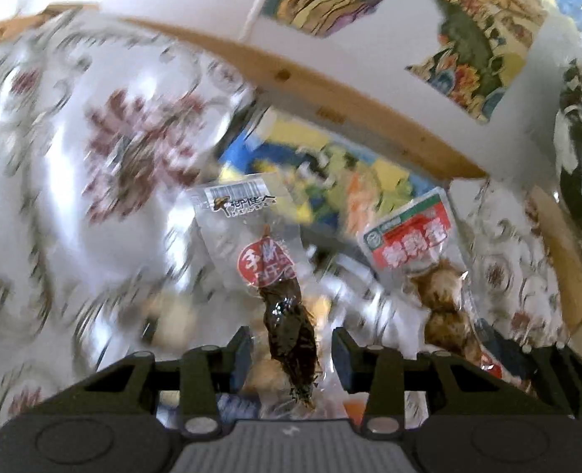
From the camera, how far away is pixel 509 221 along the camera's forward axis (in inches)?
17.18

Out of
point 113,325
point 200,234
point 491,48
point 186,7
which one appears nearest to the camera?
point 113,325

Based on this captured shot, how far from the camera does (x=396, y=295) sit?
0.325m

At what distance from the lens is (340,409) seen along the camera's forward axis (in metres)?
0.250

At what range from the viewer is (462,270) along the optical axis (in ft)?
0.601

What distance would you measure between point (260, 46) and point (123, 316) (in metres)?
0.492

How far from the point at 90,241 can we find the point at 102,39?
0.249m

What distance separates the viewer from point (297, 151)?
445 mm

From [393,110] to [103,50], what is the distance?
465 millimetres

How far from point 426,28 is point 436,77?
0.350 feet

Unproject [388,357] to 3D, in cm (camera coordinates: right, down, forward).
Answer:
(3.2, 3.9, 9.2)

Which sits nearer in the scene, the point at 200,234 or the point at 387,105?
the point at 200,234

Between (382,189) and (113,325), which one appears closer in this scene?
(113,325)

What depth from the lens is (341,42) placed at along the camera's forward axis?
0.483m

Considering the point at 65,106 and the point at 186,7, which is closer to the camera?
the point at 65,106

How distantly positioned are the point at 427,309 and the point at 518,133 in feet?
2.221

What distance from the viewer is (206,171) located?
32.0 cm

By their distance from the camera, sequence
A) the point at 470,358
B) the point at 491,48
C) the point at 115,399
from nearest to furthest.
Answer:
the point at 115,399, the point at 470,358, the point at 491,48

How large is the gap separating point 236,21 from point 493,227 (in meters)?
0.573

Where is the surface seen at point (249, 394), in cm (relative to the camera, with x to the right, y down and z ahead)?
(-3.5, 13.0, 23.1)

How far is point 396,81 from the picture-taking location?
1.728ft

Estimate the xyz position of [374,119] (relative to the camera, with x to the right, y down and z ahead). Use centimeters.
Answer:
(14.8, -21.0, 51.2)

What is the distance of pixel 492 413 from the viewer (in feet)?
0.172
